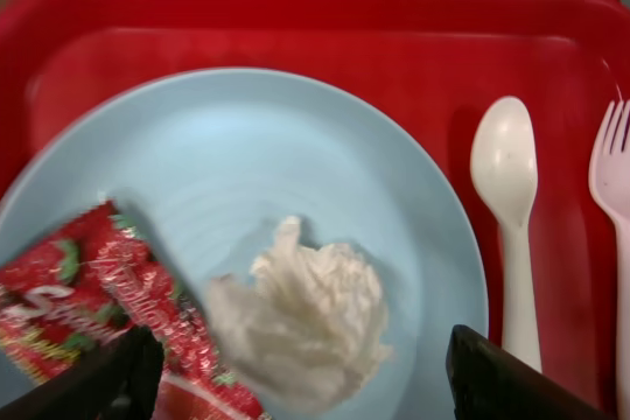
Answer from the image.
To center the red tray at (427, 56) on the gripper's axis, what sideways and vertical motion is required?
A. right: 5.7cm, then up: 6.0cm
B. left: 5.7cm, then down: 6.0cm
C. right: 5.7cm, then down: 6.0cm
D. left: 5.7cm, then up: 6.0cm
A. right: 5.7cm, then up: 6.0cm
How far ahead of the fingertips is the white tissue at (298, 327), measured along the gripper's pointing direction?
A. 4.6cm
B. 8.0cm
A. 4.6cm
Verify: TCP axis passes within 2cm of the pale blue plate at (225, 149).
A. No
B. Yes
A. No
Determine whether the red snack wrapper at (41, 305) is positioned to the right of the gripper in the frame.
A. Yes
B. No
B. No
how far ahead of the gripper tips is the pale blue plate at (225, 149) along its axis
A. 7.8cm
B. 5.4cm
A. 7.8cm
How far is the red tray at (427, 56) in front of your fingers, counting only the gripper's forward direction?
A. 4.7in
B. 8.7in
A. 4.7in
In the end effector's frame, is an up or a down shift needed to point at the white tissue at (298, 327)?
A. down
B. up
A. down
